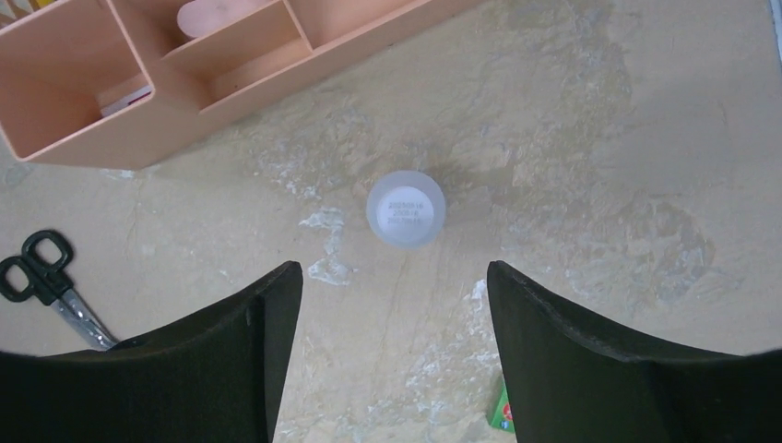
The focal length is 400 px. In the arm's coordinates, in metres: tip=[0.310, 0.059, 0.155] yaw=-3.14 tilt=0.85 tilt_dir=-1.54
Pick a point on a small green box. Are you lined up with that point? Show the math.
Small green box: at (501, 419)
Spot straight below the gripper: (398, 252)
Gap right in the picture ≈ 0.075 m
Gap up in the picture ≈ -0.138 m
Picture right, in the arm's axes = (cos(yaw), sin(yaw)) = (cos(-3.14), sin(-3.14)) = (-1.000, -0.002)
Picture up, in the arm's axes = (-sin(yaw), cos(yaw)) = (0.002, -1.000)
Move = gap right × picture right + gap up × picture up = 0.075 × (-1.000, -0.002) + (-0.138) × (0.002, -1.000) = (-0.075, 0.138) m
Target = tip + move = (0.310, 0.059) + (-0.075, 0.138) = (0.235, 0.197) m
Distance to move = √((-0.075)² + 0.138²) = 0.157 m
Lined up (within 0.02 m)? 0.157 ≥ 0.02, so no
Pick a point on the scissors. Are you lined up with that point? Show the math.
Scissors: at (50, 283)
Spot straight below the gripper: (398, 252)
Gap right in the picture ≈ -0.265 m
Gap up in the picture ≈ -0.034 m
Picture right, in the arm's axes = (cos(yaw), sin(yaw)) = (cos(-3.14), sin(-3.14)) = (-1.000, -0.002)
Picture up, in the arm's axes = (-sin(yaw), cos(yaw)) = (0.002, -1.000)
Move = gap right × picture right + gap up × picture up = -0.265 × (-1.000, -0.002) + (-0.034) × (0.002, -1.000) = (0.265, 0.035) m
Target = tip + move = (0.310, 0.059) + (0.265, 0.035) = (0.575, 0.094) m
Distance to move = √(0.265² + 0.035²) = 0.267 m
Lined up (within 0.02 m)? 0.267 ≥ 0.02, so no
